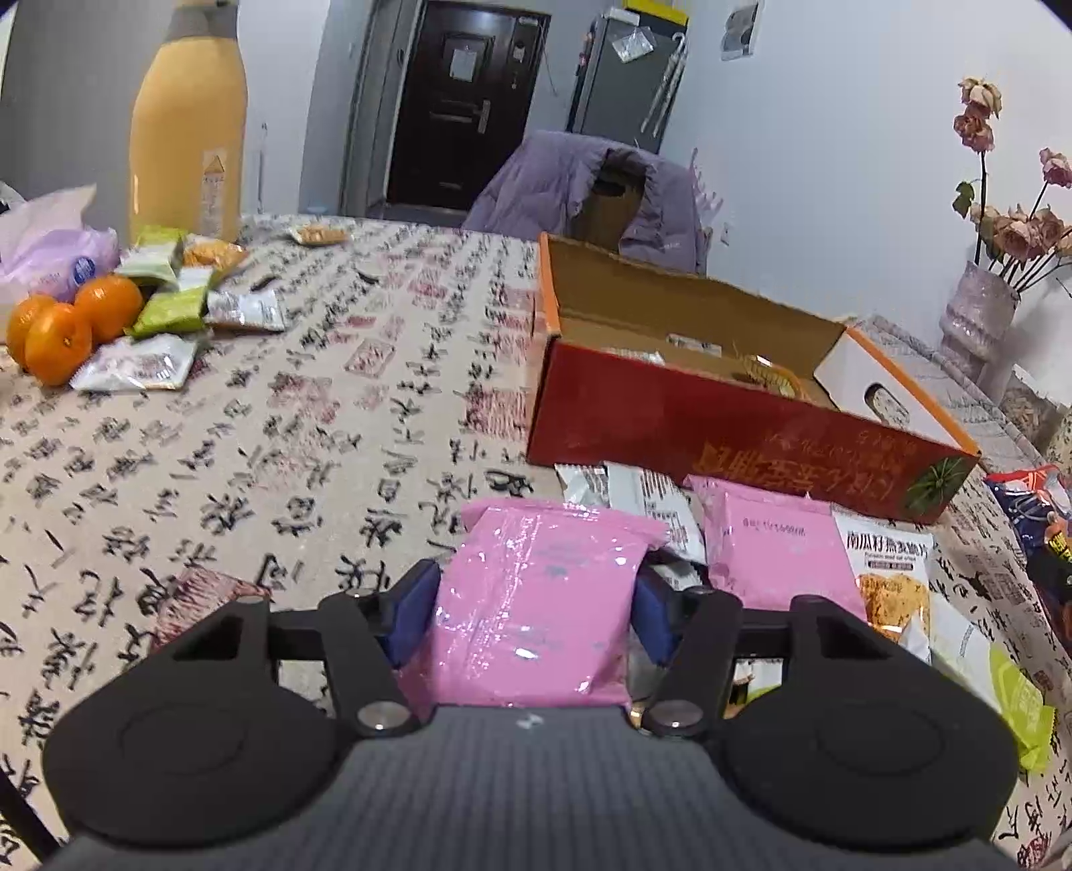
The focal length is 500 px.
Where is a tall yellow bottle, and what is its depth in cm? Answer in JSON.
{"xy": [188, 128], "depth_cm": 33.3}
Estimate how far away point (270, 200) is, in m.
2.211
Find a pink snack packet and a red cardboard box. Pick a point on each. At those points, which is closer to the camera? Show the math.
Pink snack packet: at (543, 604), depth: about 12.5 cm
Red cardboard box: at (731, 416), depth: about 23.4 cm
Compare the depths: 12.5 < 23.4
Answer: pink snack packet
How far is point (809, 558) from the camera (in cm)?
17.3
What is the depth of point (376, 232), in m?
0.577
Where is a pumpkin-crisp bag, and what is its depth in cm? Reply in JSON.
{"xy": [892, 570], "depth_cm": 18.6}
